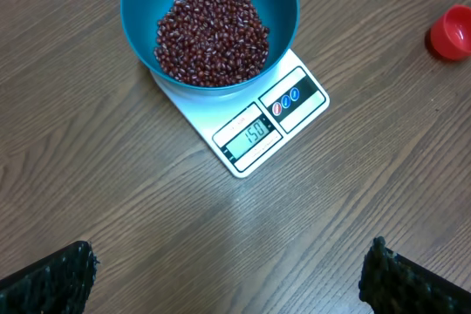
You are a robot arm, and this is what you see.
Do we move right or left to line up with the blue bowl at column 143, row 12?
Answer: Left.
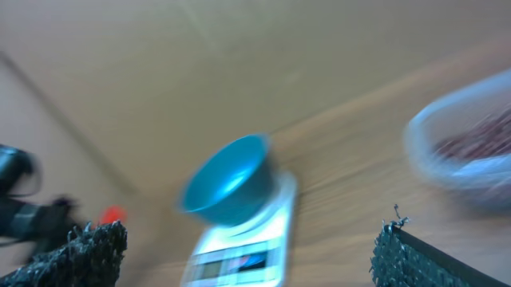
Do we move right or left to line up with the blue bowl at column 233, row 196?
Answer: Left.
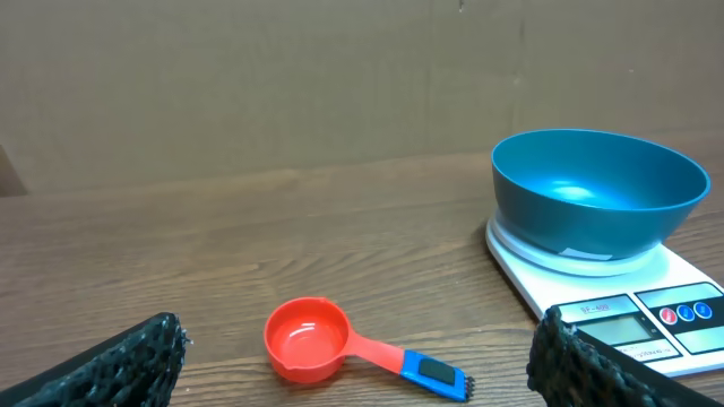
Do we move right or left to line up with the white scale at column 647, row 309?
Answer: Right.
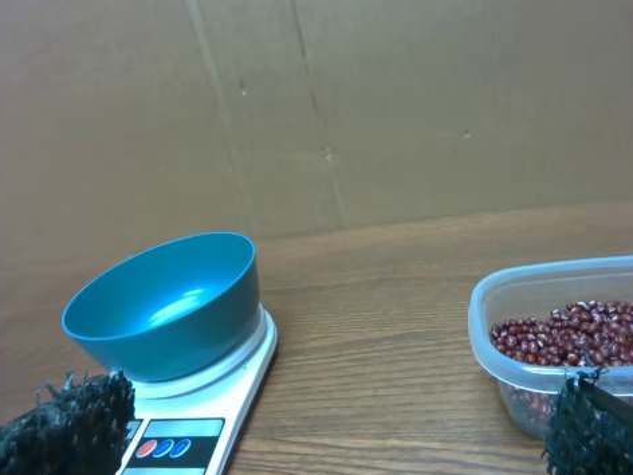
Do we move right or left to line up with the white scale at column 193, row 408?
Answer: Left.
